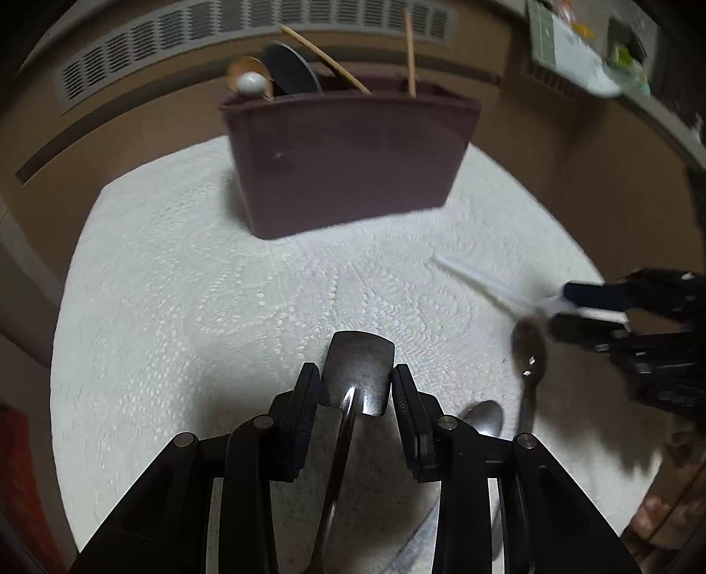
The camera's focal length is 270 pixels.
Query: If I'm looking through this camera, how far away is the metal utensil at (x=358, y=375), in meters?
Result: That's 0.123 meters.
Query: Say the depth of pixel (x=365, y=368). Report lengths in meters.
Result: Its depth is about 0.125 meters.
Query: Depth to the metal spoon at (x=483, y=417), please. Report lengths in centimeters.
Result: Depth: 12.4 centimeters.
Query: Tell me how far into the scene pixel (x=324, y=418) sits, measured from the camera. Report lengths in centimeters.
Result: I'd say 13.0 centimeters.
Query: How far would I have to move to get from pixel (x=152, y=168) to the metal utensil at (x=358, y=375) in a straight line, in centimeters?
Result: They're about 37.3 centimeters apart.
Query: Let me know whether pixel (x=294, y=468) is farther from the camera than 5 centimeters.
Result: yep
